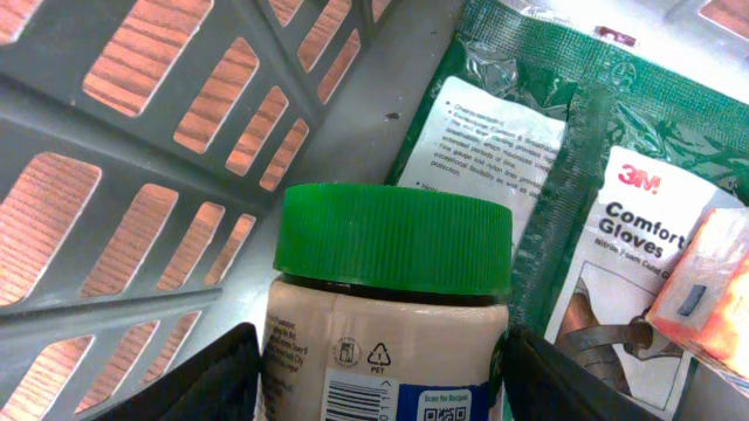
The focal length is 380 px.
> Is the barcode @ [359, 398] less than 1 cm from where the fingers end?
nope
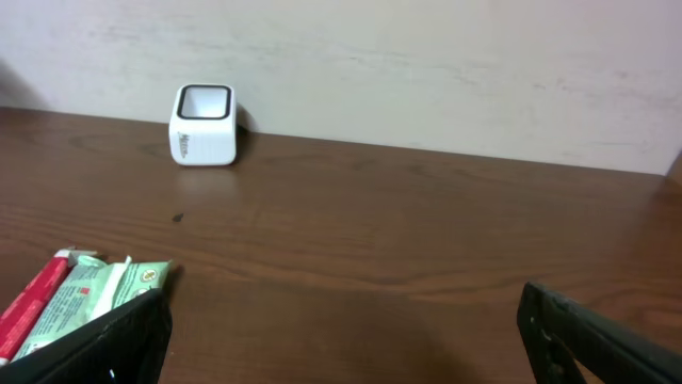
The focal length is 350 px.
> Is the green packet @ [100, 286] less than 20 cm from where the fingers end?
nope
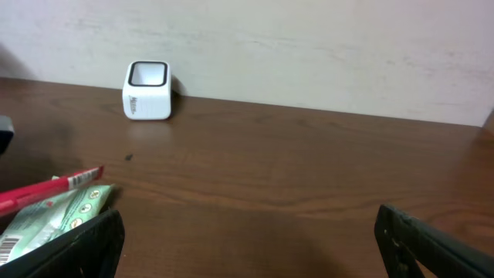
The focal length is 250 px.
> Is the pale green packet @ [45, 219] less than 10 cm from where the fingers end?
nope
